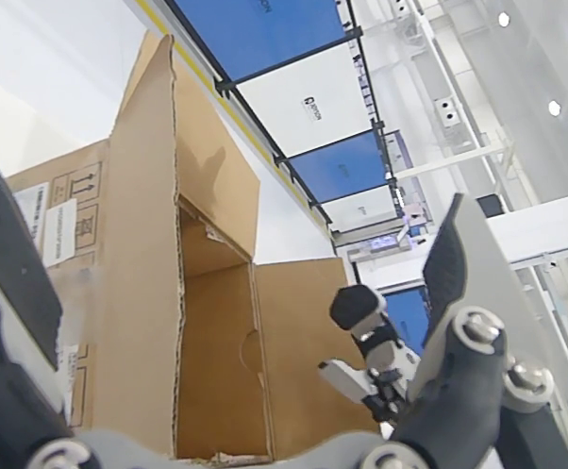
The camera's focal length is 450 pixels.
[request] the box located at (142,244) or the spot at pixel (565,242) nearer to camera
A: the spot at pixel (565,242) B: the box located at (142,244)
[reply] B
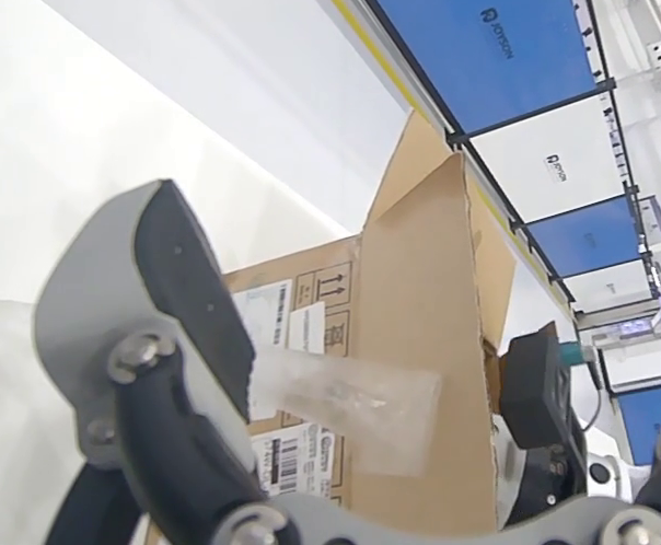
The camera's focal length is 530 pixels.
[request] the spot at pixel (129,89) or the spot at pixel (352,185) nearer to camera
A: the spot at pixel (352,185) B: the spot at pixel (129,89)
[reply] B
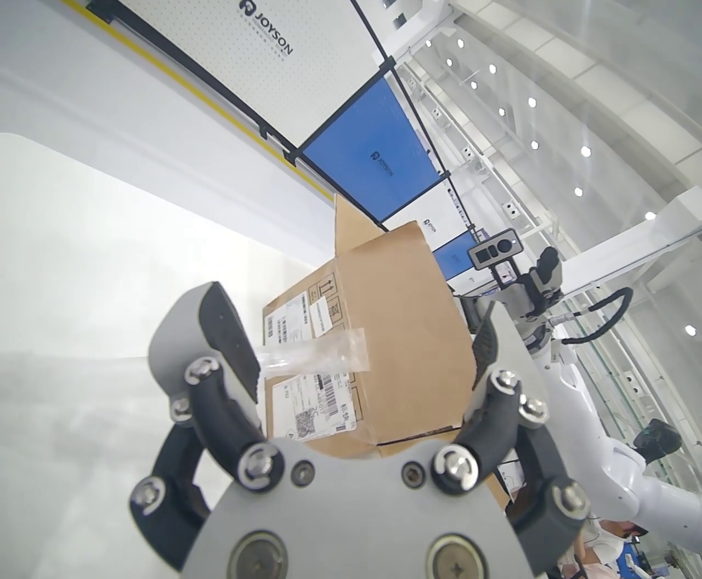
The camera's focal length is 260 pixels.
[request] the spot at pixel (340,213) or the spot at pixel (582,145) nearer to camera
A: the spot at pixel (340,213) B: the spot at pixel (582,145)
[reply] A
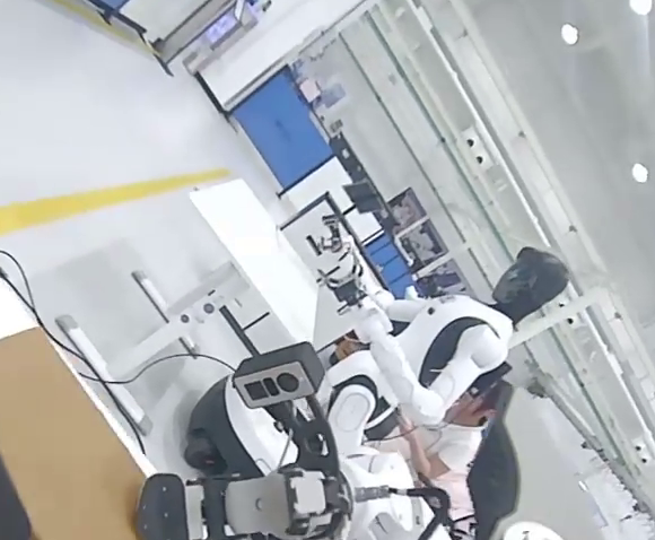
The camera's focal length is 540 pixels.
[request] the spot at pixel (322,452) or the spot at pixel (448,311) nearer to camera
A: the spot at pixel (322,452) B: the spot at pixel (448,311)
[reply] A
